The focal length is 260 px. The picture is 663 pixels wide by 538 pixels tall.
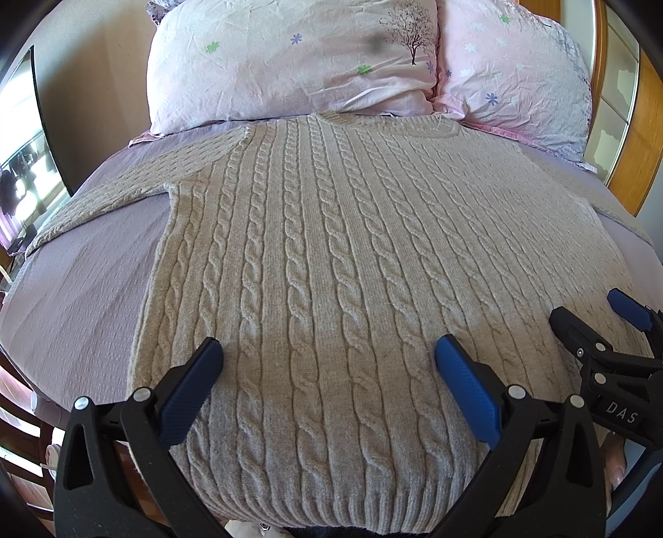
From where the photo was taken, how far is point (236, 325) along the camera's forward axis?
11.7 centimetres

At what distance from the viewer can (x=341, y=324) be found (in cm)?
11.8

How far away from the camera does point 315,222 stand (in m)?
0.164

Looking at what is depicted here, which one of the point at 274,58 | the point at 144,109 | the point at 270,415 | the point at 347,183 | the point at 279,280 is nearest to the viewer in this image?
the point at 270,415

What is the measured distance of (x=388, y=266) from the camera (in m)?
0.141

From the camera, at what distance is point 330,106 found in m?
0.331

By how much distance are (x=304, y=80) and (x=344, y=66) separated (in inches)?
2.58

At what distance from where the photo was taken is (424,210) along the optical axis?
0.572ft

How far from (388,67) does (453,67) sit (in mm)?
127

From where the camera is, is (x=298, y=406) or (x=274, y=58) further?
(x=274, y=58)

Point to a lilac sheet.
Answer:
(83, 290)

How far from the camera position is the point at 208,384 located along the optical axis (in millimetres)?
87

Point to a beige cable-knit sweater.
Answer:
[332,257]

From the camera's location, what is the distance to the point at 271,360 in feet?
0.349

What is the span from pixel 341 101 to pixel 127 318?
15.04 inches

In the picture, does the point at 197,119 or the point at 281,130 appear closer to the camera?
the point at 281,130

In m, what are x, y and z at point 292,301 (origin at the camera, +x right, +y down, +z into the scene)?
(-0.019, 0.016, 0.127)

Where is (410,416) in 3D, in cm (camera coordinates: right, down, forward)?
(3.2, 6.0, 8.9)

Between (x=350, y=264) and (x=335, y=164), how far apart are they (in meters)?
0.119
